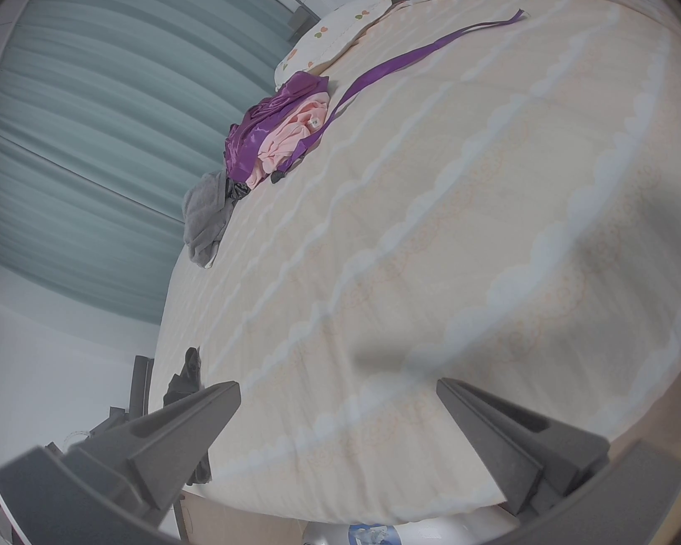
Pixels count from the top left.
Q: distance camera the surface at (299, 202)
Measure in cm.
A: 25.8 cm
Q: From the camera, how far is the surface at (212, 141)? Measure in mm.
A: 1211 mm
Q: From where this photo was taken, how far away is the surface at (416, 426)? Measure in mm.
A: 93 mm
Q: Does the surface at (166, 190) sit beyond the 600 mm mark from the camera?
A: yes
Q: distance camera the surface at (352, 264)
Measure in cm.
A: 16.1 cm
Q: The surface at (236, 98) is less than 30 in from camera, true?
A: no
